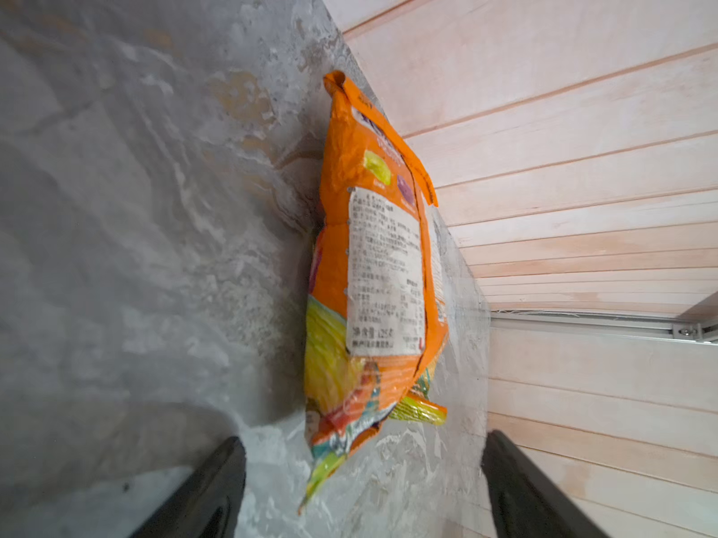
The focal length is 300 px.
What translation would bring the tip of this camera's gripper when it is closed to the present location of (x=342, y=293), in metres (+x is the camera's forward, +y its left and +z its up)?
(0.016, 0.008, 0.044)

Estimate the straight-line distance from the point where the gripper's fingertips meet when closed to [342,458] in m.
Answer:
0.017

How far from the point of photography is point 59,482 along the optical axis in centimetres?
6.2

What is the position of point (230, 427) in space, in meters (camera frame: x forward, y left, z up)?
(0.097, 0.041, -0.048)

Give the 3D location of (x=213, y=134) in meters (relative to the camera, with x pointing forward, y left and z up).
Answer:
(0.094, 0.044, 0.038)

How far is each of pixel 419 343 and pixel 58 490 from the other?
4.55 inches

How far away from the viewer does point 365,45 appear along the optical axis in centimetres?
15.4

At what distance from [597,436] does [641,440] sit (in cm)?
7.0

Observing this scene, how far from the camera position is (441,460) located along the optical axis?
0.314 m

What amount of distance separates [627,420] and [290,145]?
2.570 ft

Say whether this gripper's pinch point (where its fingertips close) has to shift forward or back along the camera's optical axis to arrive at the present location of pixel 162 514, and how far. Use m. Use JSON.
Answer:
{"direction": "back", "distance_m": 0.029}

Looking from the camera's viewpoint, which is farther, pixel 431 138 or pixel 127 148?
pixel 431 138

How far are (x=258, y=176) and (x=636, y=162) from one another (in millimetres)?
252

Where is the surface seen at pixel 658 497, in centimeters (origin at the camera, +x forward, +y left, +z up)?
(52.8, -54.7, -39.1)

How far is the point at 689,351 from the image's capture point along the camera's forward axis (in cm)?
55.3

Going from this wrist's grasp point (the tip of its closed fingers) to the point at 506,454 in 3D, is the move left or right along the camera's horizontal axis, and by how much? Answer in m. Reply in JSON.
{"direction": "right", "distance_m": 0.037}

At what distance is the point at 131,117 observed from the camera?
0.075m

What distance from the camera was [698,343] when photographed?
21.35 inches

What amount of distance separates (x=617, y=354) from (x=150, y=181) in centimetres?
80.5

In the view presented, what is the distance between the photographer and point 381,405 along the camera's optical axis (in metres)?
0.115

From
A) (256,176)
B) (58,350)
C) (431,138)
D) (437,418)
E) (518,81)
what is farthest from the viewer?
(431,138)

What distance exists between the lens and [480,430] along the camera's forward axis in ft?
1.782

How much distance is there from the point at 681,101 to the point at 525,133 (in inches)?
2.96

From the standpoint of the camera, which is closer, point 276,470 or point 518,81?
point 276,470

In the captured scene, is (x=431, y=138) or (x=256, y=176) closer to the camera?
(x=256, y=176)

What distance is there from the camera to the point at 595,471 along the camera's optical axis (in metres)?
0.576

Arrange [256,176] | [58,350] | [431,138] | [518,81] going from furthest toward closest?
[431,138]
[518,81]
[256,176]
[58,350]
